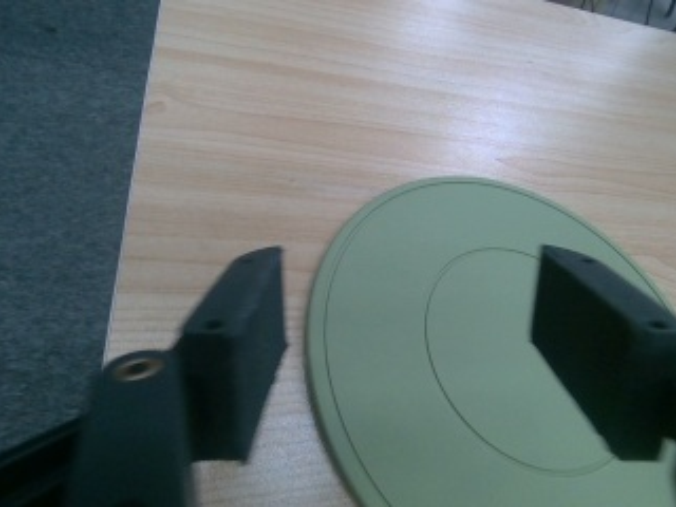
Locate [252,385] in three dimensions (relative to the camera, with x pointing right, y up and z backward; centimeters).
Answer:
(-1.4, -2.1, -7.4)

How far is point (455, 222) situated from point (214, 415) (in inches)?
5.71

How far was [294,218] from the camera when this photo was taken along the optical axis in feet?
0.57

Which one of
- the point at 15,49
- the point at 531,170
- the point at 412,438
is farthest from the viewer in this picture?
the point at 15,49

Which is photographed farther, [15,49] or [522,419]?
[15,49]

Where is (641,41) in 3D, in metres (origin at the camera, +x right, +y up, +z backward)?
(0.243, 0.170, -0.353)

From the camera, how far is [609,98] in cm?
28.8

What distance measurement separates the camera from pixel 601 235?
7.97 inches

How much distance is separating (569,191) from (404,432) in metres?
0.16

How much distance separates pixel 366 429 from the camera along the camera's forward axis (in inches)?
5.33

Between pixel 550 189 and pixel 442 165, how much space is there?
0.06 metres

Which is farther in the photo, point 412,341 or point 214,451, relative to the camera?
point 412,341

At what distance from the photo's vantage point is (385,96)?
23.0 centimetres

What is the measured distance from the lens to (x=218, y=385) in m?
0.07

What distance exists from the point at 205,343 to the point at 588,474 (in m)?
0.14

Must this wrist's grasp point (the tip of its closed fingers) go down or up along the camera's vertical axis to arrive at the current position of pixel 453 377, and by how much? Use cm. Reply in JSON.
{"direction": "down", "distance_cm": 3.4}

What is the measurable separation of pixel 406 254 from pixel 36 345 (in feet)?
2.50

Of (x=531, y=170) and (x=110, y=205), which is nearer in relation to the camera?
(x=531, y=170)

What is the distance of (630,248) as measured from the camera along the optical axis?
0.21 m

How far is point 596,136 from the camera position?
0.849 feet

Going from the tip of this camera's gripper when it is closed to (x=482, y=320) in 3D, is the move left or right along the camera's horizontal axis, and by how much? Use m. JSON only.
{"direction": "right", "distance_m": 0.038}

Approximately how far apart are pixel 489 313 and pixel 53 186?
3.118 feet

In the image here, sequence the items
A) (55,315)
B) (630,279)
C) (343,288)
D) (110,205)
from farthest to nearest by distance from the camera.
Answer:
(110,205) → (55,315) → (630,279) → (343,288)

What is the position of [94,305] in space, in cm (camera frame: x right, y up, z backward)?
(-40.8, -8.7, -78.7)

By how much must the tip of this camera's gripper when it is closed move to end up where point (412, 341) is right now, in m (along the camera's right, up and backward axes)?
(0.010, -0.022, -0.043)

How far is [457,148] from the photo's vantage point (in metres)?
0.22

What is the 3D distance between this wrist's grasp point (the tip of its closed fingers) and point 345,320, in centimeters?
4.7
